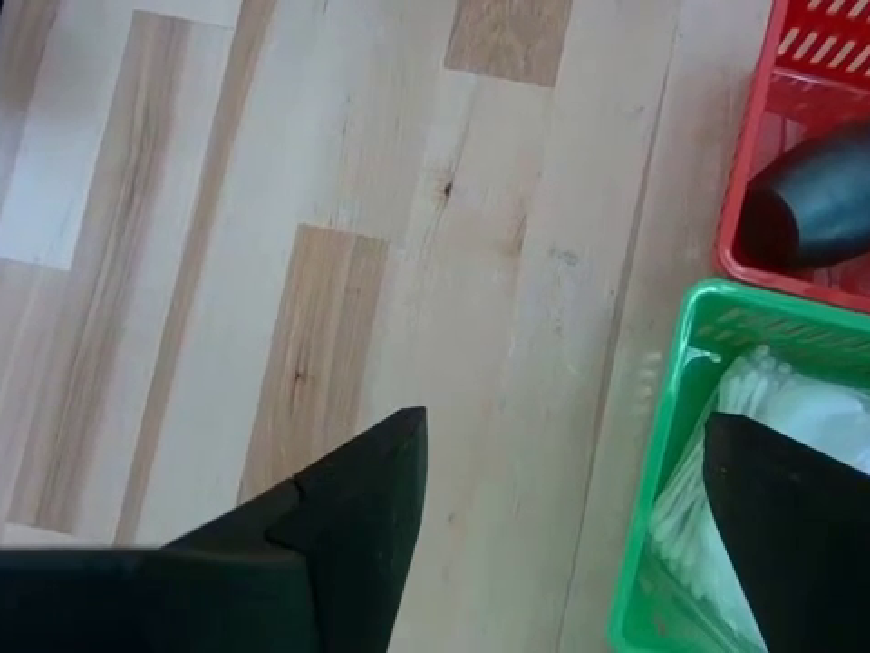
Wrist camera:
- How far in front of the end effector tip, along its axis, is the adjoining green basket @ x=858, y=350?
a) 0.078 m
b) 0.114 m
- a
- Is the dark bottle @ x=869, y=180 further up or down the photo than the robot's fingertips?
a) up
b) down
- a
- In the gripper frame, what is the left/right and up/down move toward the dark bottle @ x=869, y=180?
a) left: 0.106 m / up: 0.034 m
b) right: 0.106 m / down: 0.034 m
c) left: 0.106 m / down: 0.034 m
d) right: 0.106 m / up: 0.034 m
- d
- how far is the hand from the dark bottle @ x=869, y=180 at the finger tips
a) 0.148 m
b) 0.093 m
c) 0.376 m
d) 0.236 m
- a
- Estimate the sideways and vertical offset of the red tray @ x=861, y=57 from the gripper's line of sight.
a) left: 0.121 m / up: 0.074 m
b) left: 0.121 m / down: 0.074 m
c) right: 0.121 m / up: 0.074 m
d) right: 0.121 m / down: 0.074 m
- c
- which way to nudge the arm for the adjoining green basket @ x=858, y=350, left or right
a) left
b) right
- b
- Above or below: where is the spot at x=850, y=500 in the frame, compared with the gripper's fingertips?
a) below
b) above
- a
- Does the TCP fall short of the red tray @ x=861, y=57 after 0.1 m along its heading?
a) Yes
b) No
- a
